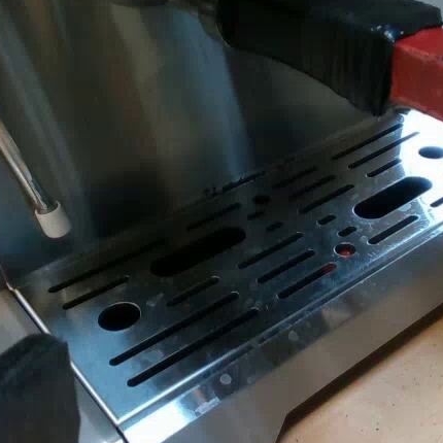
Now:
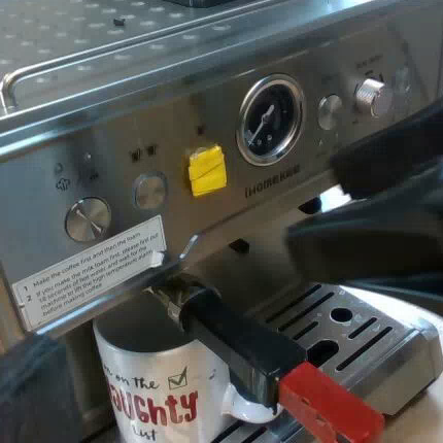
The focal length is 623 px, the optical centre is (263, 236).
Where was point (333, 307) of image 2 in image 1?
[421, 145]
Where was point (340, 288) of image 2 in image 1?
[428, 128]
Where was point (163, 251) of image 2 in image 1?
out of view
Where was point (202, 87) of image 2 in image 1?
out of view
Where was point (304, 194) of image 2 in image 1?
out of view
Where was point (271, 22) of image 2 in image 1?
out of view
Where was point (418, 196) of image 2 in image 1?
out of view
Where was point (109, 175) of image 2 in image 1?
out of view
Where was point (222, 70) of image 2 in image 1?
out of view
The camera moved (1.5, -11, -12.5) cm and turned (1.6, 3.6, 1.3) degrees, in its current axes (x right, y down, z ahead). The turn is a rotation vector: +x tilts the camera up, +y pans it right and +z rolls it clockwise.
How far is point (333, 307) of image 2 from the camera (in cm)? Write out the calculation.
Same point in image 1: (421, 145)
Lens distortion: small
With the camera's turn undone = (421, 145) rotated by (-1.6, -3.6, -1.3) degrees = (378, 161)
Disparity in y = 161 - 307 = -146 px
Pixels from centre = 161 - 236 = -75 px
Depth = (focal length * move down - pixels from centre * move ahead) / disparity = (623 * (-11) - (-75) * (-12.5)) / (-146) = (-6853 - 937.5) / (-146) = -7790.5 / (-146) = 53.4 cm
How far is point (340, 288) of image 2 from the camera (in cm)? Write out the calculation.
Same point in image 1: (428, 128)
Lens distortion: small
With the camera's turn undone = (428, 128) rotated by (-1.6, -3.6, -1.3) degrees = (384, 144)
Disparity in y = 144 - 288 = -144 px
Pixels from centre = 144 - 236 = -92 px
Depth = (focal length * move down - pixels from centre * move ahead) / disparity = (623 * (-11) - (-92) * (-12.5)) / (-144) = (-6853 - 1150) / (-144) = -8003 / (-144) = 55.6 cm
